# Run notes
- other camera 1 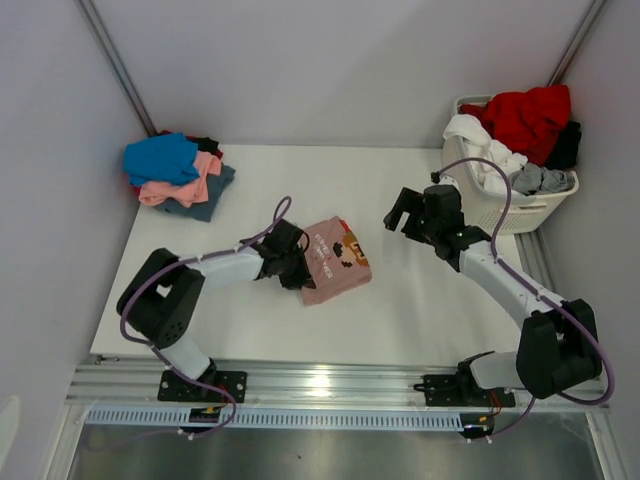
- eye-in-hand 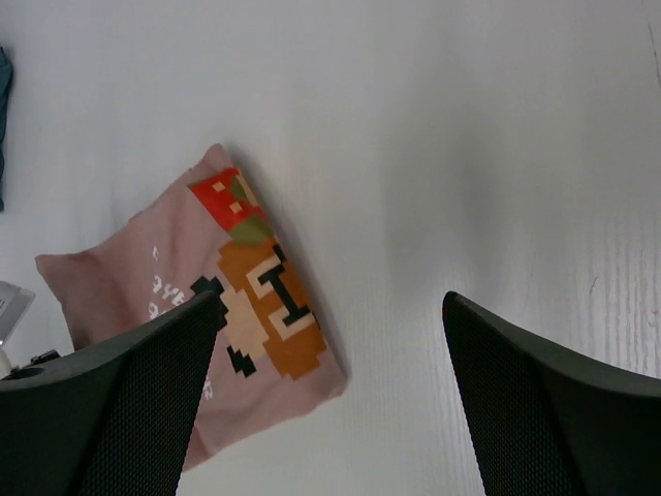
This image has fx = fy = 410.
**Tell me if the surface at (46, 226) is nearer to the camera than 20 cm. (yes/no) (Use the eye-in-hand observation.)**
No.

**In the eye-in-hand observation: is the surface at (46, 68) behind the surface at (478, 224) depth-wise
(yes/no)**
Yes.

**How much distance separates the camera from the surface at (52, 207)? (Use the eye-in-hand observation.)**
44.0 cm.

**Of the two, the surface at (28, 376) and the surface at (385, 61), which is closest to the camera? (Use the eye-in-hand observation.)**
The surface at (28, 376).

